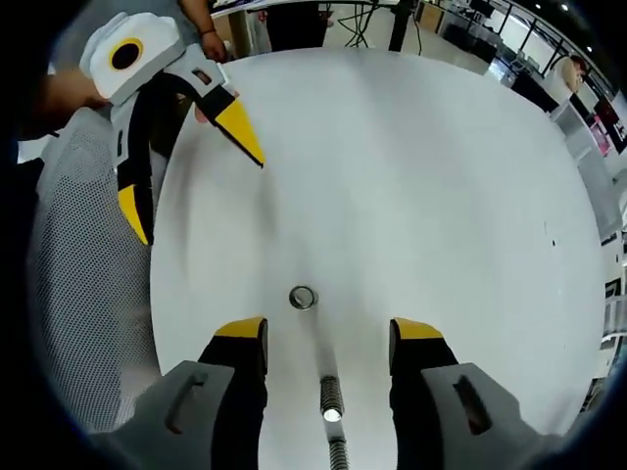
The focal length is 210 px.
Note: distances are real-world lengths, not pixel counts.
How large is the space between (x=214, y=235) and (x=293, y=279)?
0.093 metres

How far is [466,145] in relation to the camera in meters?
0.240

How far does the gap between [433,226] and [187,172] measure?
0.296m

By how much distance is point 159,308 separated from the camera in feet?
0.530

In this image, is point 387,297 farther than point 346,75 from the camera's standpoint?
No

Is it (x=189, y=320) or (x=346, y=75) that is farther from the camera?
(x=346, y=75)

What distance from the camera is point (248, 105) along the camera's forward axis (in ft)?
0.847

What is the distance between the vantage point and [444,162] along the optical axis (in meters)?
0.225

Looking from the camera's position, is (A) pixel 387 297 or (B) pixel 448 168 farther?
(B) pixel 448 168

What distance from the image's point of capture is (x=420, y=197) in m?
0.205

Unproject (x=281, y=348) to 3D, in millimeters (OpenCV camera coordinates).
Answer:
(-34, 99, 155)

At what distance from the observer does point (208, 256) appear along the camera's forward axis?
0.182 m

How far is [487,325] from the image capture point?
0.512 ft

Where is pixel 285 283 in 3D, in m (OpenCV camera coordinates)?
(-0.031, 0.044, 0.175)

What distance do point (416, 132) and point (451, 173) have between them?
7.4 centimetres

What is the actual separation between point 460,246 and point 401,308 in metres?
0.097

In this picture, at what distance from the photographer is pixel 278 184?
208mm

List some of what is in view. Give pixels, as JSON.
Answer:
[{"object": "metal pin", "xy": [332, 416]}]
